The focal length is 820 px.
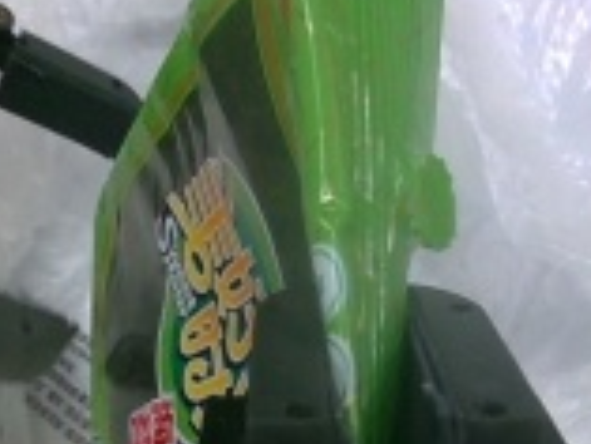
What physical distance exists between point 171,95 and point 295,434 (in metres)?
0.09

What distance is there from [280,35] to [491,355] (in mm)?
43

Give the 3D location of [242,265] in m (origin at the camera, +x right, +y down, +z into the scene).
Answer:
(-0.007, 0.006, 0.114)

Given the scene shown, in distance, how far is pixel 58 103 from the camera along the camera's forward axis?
238 mm

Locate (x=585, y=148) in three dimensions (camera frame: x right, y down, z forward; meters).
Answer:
(0.082, -0.020, 0.235)

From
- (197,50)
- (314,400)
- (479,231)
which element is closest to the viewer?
(314,400)

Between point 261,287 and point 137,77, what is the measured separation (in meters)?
0.20

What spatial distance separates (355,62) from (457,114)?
0.17 meters

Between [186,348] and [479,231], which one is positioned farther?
[479,231]

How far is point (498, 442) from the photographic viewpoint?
0.239 feet

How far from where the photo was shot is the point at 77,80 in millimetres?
235

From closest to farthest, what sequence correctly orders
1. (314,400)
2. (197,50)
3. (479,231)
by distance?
(314,400) → (197,50) → (479,231)

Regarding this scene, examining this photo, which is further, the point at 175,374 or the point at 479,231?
the point at 479,231

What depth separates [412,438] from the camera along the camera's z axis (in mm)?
85

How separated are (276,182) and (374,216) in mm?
14

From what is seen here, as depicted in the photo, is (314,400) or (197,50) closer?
(314,400)

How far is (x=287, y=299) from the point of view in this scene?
0.315 ft

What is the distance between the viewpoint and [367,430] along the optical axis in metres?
0.09

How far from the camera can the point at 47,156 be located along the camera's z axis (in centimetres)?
28.0

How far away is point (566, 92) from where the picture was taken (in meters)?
0.24

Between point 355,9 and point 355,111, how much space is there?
12 mm

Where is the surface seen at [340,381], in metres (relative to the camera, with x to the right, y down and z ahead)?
(0.005, 0.017, 0.085)

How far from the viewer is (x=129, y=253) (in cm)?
16.9
